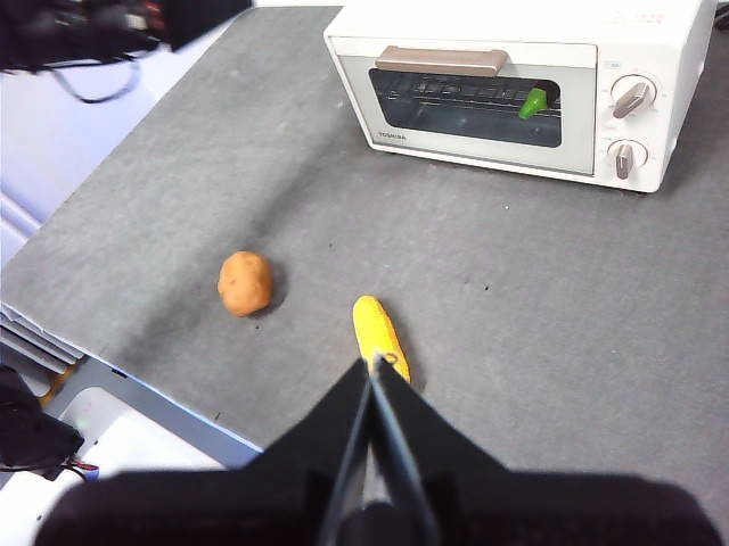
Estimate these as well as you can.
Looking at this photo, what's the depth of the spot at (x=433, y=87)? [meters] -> Roughly 0.596 meters
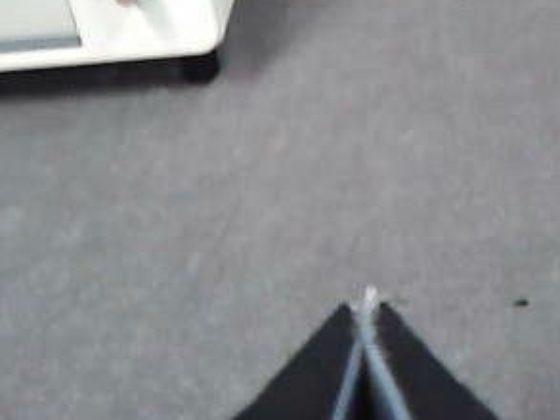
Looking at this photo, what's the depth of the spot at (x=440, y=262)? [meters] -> Roughly 0.305 meters
